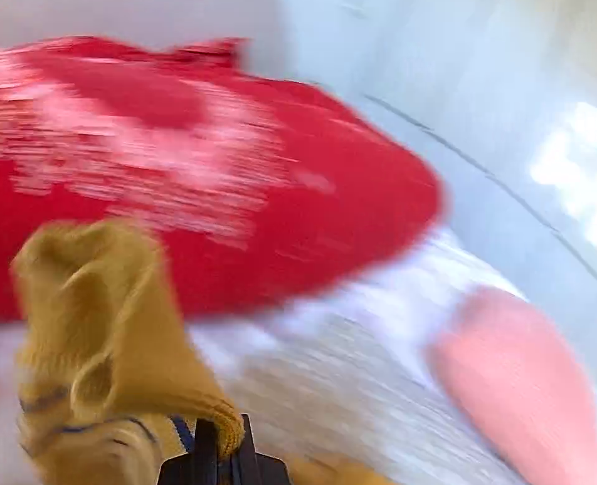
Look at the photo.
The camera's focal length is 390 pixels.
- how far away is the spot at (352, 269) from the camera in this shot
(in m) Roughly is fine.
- It's 0.51 m away.
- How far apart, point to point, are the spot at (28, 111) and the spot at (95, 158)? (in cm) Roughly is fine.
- Straight line: 6 cm.
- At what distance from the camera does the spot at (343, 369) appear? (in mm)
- About 429 mm.
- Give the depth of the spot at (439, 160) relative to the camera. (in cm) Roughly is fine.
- I'd say 199 cm.
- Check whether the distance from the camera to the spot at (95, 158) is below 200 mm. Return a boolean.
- false
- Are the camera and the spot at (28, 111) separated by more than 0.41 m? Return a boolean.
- false
